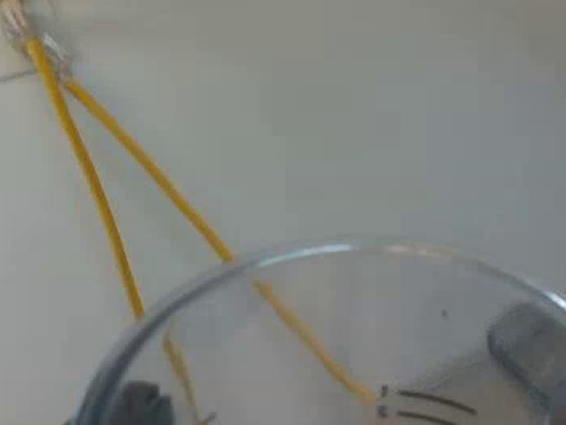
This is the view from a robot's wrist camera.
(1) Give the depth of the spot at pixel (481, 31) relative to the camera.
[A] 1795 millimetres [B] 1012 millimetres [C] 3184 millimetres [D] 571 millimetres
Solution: B
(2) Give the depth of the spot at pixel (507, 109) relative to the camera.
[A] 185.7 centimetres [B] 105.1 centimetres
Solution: B
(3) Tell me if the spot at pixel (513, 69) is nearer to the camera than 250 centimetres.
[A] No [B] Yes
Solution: B
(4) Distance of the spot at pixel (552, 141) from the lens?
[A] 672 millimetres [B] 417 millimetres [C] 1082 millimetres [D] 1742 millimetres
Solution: C
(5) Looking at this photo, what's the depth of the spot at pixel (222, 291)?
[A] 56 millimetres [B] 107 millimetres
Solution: B
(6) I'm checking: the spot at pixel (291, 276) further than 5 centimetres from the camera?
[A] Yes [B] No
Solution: A
